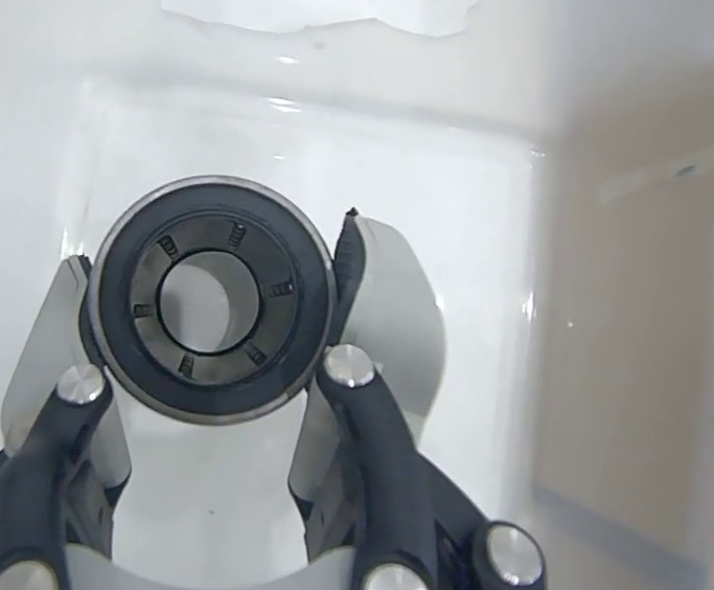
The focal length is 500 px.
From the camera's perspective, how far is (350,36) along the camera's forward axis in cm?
13.9

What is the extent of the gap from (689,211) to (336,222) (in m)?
0.099

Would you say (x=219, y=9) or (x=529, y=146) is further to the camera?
(x=529, y=146)

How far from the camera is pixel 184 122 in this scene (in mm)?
164

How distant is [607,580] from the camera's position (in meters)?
0.157

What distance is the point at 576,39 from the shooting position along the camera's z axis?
13.9cm

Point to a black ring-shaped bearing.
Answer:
(212, 310)

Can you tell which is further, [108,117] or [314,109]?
[314,109]

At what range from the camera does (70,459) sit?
0.071 m

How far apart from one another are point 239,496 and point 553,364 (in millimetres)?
116

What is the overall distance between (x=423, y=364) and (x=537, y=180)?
0.397 ft

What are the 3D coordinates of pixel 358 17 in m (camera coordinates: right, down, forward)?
(0.001, -0.104, 0.184)

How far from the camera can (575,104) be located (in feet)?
0.574

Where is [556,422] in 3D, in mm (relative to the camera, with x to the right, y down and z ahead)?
(64, 42, 185)

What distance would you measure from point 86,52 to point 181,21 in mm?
41

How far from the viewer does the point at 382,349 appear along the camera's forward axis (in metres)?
0.103

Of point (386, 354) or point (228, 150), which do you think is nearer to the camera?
point (386, 354)

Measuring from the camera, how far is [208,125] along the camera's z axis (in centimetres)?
16.6
